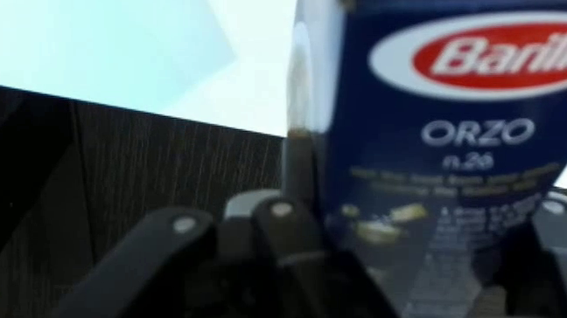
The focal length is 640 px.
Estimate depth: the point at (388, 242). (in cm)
11.6 cm

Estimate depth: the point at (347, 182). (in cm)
10.1 cm

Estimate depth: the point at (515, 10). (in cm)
7.1 cm

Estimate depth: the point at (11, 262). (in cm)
112.7 cm

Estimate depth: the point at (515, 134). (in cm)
9.0 cm

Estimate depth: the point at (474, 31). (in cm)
7.3 cm

